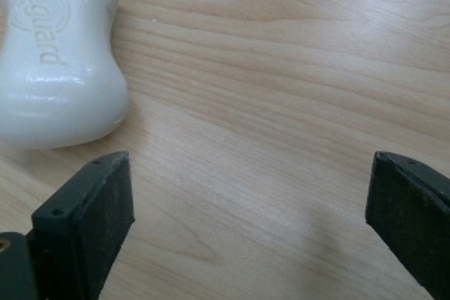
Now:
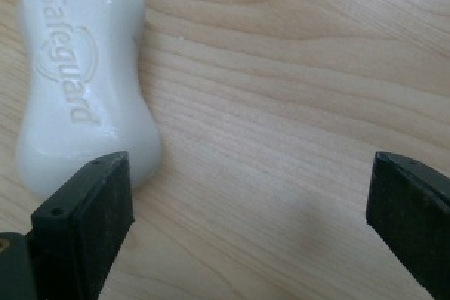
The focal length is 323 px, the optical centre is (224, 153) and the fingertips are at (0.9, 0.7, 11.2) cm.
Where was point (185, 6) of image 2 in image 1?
out of view
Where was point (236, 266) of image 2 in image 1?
[203, 218]
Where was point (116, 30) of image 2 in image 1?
out of view
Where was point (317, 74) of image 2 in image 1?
[280, 48]
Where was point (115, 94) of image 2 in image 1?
[84, 44]
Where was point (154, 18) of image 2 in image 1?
[129, 5]
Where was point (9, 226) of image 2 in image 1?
out of view
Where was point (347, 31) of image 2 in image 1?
[306, 14]
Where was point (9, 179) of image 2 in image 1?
out of view
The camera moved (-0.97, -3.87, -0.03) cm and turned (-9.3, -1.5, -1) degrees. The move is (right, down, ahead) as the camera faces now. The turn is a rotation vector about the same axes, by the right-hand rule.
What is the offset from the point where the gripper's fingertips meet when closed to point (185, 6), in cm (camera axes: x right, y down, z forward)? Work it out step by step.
In image 1: out of view, so can't triangulate
Depth ~ 15.2 cm
Right of the camera = (x - centre x) * depth / focal length = (185 - 224) * 15.2 / 323 = -1.8 cm
Down from the camera = (y - centre y) * depth / focal length = (6 - 153) * 15.2 / 323 = -6.9 cm
From the fingertips = (right, down, depth) - fingertips = (-1.8, -6.9, 15.2) - (0.9, 0.7, 11.2) = (-2.7, -7.6, 4.0) cm
Between the fingers? no
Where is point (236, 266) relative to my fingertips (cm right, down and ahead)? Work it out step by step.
In image 1: (203, 218)
Lens distortion: small
With the camera's turn undone = (203, 218) rotated by (9.3, 1.5, 1) degrees = (211, 164)
Disparity in y = 164 - 266 = -102 px
Pixels from centre = 164 - 153 = 11 px
Depth = (focal length * move down - pixels from centre * move ahead) / disparity = (323 * (-3.87) - 11 * (-0.03)) / (-102) = (-1250.01 - (-0.33)) / (-102) = -1249.68 / (-102) = 12.3 cm
Right of the camera = (x - centre x) * depth / focal length = (236 - 224) * 12.3 / 323 = 0.5 cm
Down from the camera = (y - centre y) * depth / focal length = (266 - 153) * 12.3 / 323 = 4.3 cm
From the fingertips = (right, down, depth) - fingertips = (0.5, 4.3, 12.3) - (0.9, 0.7, 11.2) = (-0.4, 3.6, 1.1) cm
Between the fingers? no
